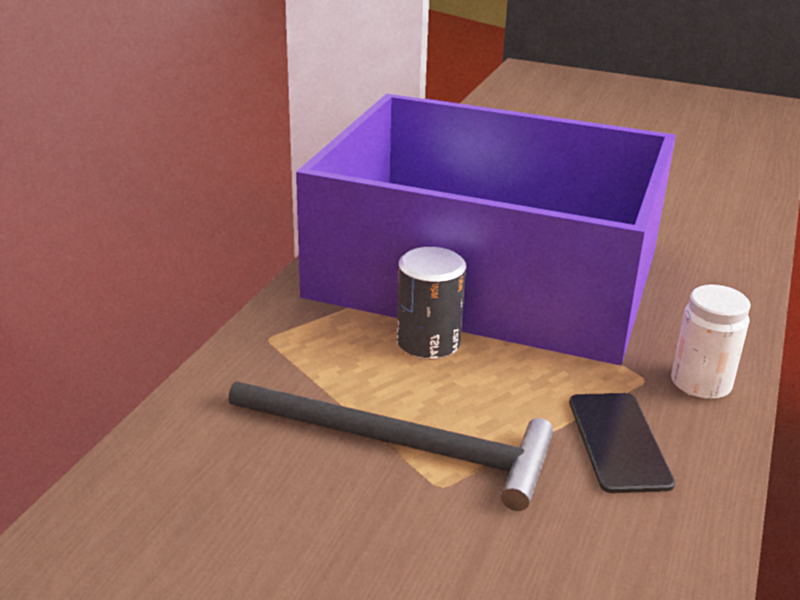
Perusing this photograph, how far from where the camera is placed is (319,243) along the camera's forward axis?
1155mm

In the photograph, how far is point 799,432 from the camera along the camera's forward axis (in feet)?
7.21

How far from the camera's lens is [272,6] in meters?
5.33

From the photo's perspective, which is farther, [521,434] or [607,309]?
[607,309]

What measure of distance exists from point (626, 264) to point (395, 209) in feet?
0.87

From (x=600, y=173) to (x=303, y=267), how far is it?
425mm

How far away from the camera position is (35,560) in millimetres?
822

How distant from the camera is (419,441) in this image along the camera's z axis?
3.093ft

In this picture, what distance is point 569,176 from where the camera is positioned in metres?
1.31

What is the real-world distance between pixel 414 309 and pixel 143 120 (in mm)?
2996

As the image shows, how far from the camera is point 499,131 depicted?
1.32m

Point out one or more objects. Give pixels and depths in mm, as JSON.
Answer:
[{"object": "jar", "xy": [710, 341], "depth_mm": 1001}, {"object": "phone", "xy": [620, 443], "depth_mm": 962}]

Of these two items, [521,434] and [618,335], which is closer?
[521,434]

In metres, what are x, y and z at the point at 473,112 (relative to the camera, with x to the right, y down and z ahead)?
(0.100, -0.256, 1.317)

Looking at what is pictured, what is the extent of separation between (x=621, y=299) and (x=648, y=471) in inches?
8.20

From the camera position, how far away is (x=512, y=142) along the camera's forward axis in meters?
1.32

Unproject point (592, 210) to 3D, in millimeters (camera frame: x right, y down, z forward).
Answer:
(265, -123, 1327)

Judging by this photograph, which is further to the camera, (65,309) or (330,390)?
(65,309)
